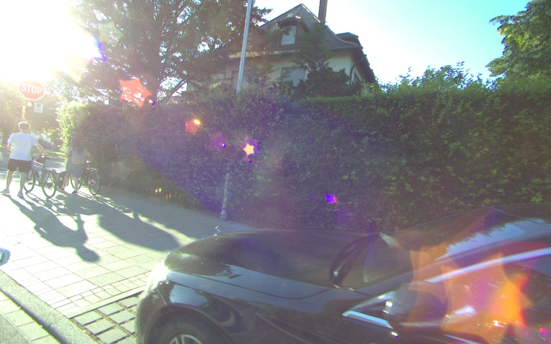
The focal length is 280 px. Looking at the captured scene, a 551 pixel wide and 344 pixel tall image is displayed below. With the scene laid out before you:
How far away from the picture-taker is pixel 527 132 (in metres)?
4.01

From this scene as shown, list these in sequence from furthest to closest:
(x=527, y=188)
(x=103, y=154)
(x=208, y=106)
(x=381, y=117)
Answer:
(x=103, y=154)
(x=208, y=106)
(x=381, y=117)
(x=527, y=188)

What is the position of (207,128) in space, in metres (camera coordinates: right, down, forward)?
(-1.73, -1.06, 7.28)

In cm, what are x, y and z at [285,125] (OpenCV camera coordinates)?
(22, -100, 628)

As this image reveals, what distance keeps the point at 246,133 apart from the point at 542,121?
17.1 feet

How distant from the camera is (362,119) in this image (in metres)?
5.31

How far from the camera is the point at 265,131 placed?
6487 mm

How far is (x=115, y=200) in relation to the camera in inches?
317

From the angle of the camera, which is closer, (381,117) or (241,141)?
(381,117)

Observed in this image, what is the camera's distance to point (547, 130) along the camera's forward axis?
3.90m

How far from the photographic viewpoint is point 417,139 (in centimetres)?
474

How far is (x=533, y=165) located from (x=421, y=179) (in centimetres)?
143

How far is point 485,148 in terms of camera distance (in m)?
4.28

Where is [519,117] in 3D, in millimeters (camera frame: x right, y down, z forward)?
(3425, -728, 3978)

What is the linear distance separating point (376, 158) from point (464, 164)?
1343mm

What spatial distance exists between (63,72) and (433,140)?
43.4 feet

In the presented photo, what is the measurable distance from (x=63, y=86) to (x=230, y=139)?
3670 centimetres

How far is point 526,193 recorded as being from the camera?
4.03 m

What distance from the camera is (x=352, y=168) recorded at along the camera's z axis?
17.6 feet

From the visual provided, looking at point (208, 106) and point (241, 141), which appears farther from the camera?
point (208, 106)

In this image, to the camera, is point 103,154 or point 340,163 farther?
point 103,154

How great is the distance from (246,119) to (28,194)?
21.3 ft

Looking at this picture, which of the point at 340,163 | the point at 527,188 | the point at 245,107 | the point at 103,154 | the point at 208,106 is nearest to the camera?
the point at 527,188
